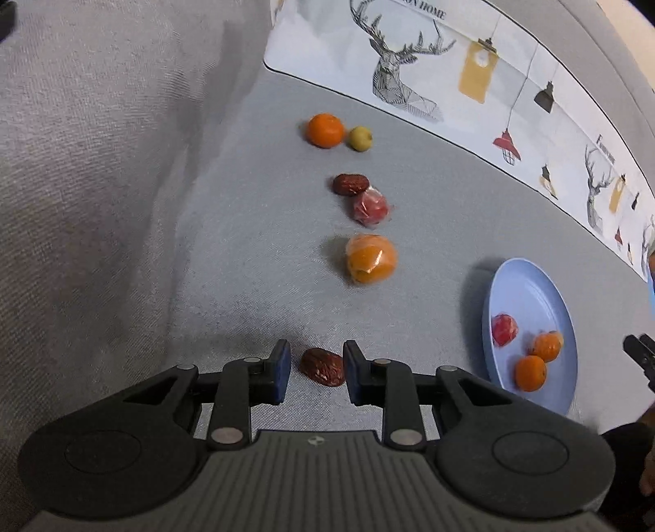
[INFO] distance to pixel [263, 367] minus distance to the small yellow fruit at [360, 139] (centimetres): -18.3
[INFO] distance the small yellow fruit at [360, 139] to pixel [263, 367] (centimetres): 25.9
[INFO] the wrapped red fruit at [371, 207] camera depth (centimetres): 24.9
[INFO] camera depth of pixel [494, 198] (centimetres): 37.1
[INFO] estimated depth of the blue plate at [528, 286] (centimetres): 31.0
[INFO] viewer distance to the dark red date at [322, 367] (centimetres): 18.1
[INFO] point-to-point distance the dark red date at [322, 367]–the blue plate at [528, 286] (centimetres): 28.9
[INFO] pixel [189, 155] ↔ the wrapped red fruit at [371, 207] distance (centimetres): 14.9
